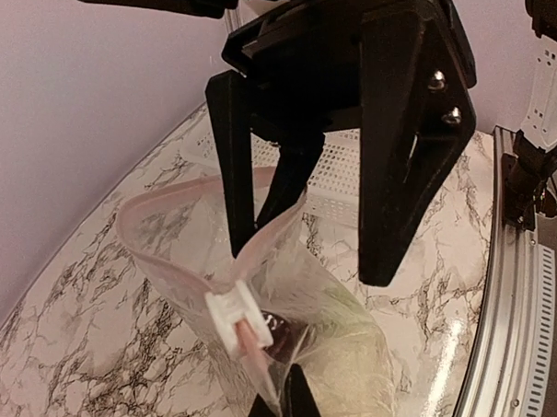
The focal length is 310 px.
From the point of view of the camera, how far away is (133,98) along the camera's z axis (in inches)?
23.52

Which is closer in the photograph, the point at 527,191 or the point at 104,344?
the point at 104,344

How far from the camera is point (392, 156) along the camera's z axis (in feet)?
0.247

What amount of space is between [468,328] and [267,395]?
396mm

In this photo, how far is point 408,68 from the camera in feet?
0.226

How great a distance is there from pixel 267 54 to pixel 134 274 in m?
0.446

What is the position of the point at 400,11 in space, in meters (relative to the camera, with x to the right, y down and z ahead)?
(0.033, -0.053, 0.068)

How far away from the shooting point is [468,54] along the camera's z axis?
0.096 m

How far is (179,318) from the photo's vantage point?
1.334ft

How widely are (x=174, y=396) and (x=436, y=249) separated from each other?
0.429 meters

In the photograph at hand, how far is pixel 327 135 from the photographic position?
0.622 metres

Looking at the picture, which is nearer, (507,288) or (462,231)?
(507,288)

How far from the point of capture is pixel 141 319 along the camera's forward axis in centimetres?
40.9

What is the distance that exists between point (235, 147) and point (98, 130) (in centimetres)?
57.0

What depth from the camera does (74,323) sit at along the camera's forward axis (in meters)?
0.408

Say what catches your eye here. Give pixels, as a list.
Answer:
- white slider (232, 320)

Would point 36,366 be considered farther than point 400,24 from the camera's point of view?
Yes

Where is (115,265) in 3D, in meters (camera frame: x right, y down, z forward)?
(-0.278, 0.096, 0.475)
